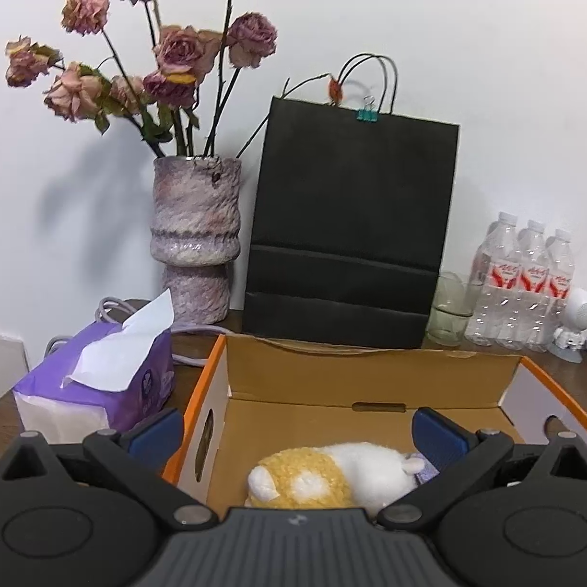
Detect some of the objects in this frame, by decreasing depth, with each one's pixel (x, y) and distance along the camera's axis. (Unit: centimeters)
clear drinking glass: [456, 297]; 54.7 cm
clear plastic bottle: [534, 299]; 51.6 cm
clear plastic bottle: [496, 264]; 50.4 cm
clear plastic bottle: [561, 270]; 49.8 cm
grey cable: [108, 303]; 49.2 cm
black paper bag: [350, 218]; 44.2 cm
ceramic flower vase: [195, 227]; 44.0 cm
teal binder clip: [368, 113]; 40.4 cm
dried pink rose: [128, 95]; 36.0 cm
dried pink rose: [158, 86]; 30.0 cm
dried pink rose: [252, 38]; 30.0 cm
dried pink rose: [187, 50]; 28.0 cm
dried pink rose: [73, 96]; 27.7 cm
purple tissue pack: [64, 410]; 21.3 cm
yellow white plush toy: [371, 477]; 21.1 cm

